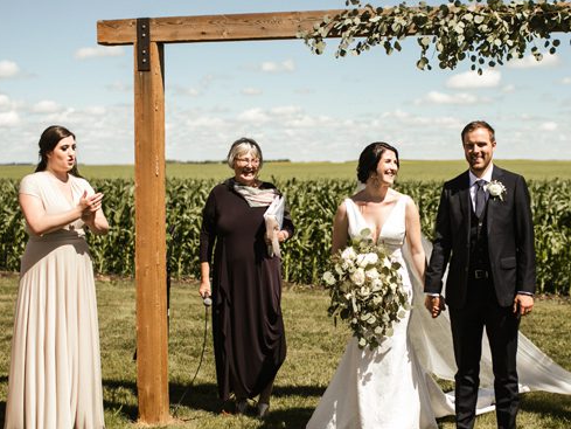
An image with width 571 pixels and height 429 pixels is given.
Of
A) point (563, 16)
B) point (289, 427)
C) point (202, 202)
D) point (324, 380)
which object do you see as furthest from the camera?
point (202, 202)

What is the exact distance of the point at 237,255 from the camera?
7714mm

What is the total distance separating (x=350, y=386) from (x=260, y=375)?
3.84 ft

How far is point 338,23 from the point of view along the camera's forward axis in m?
6.62

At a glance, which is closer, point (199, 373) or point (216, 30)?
point (216, 30)

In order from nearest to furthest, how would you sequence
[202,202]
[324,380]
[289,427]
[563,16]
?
1. [563,16]
2. [289,427]
3. [324,380]
4. [202,202]

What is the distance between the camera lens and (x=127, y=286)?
16.2 metres

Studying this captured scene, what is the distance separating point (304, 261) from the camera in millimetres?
15862

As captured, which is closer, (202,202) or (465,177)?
(465,177)

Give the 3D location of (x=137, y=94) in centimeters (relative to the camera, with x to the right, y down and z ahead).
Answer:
(-126, -103, 720)

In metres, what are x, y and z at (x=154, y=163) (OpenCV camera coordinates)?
(-1.11, -0.44, 7.22)

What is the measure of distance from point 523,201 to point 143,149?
3.24 meters

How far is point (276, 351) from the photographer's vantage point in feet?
25.4

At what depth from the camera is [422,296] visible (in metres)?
7.49

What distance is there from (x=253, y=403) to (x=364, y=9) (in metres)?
3.84

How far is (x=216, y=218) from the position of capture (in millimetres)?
7807

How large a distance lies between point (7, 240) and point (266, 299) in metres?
12.5

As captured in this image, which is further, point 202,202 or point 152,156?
point 202,202

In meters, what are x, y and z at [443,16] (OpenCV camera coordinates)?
(1.23, -1.54, 6.37)

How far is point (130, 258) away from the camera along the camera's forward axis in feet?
57.7

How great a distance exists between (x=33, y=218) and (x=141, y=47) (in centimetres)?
175

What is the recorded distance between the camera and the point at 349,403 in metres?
6.85

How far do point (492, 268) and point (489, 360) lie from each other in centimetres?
249
